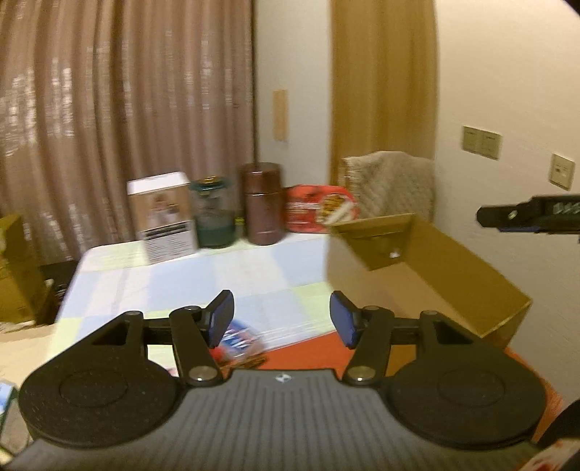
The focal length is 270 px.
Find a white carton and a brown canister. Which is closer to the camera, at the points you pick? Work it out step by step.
White carton: pixel (161, 214), depth ≈ 56.8 cm
Brown canister: pixel (263, 203), depth ≈ 65.2 cm
Depths: 56.8 < 65.2
Closer to the camera: white carton
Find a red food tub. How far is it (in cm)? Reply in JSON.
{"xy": [319, 207], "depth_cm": 72.5}
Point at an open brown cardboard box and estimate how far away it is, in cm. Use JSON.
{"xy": [428, 268], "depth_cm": 52.0}
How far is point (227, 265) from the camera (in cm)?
61.3
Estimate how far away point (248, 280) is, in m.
0.561
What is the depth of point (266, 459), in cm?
3.5
